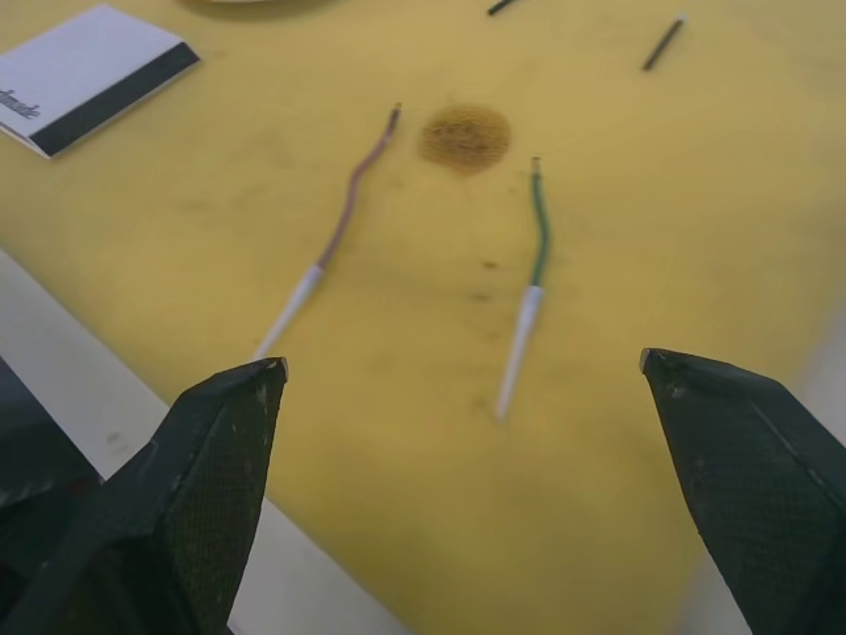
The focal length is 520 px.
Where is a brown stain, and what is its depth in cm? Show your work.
Location: (465, 138)
Opposite edges: (427, 124), (507, 151)
Size in pixels = sqrt((507 - 427)^2 + (151 - 124)^2) = 84 px
True size ≈ 3.7 cm
Depth = focal length * true size / size in pixels = 520 * 3.7 / 84 = 22.9 cm
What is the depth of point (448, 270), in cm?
18.6
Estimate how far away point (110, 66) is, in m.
0.25
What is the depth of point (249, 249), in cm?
19.4
